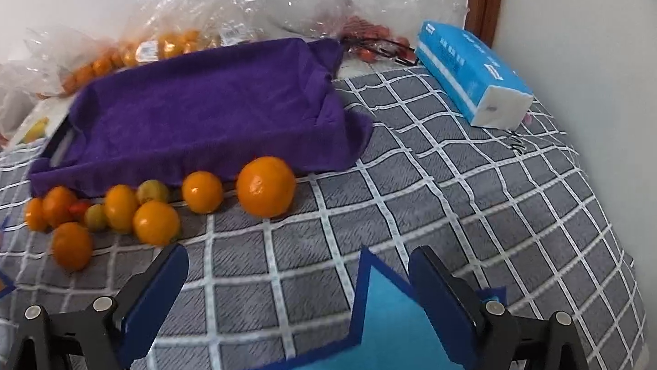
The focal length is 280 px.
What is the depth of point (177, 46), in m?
0.392
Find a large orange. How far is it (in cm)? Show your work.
Position in the image: (265, 181)
Opposite edges: (258, 158), (274, 216)
Size in the image = sqrt((274 - 258)^2 + (216 - 158)^2) = 60 px
True size ≈ 4.1 cm
Distance = focal length * true size / size in the image = 280 * 4.1 / 60 = 19.1 cm
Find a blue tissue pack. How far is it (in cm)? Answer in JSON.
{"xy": [488, 93], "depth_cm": 21.9}
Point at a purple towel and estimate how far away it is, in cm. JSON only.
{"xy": [218, 109], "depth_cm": 29.5}
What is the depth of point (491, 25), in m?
0.427
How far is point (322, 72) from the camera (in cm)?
26.9
